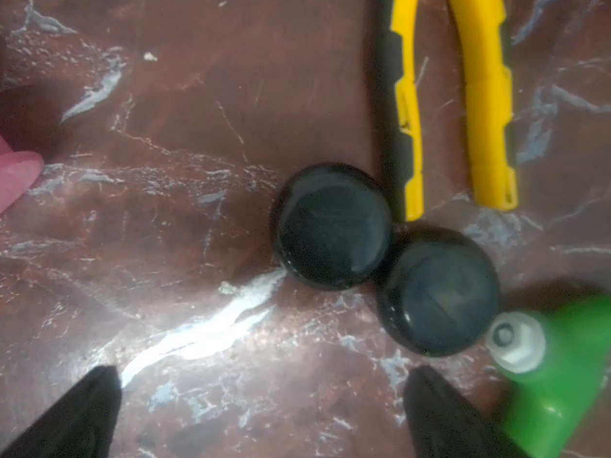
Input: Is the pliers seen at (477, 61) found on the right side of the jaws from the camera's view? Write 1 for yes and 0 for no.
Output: 1
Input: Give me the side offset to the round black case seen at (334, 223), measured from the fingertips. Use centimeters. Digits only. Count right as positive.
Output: 2.8
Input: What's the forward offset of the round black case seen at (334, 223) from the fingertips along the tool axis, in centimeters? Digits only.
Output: 4.5
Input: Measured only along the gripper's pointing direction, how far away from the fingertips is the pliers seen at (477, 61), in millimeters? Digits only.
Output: 75
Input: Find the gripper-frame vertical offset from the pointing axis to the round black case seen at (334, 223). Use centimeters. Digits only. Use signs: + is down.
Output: -2.3
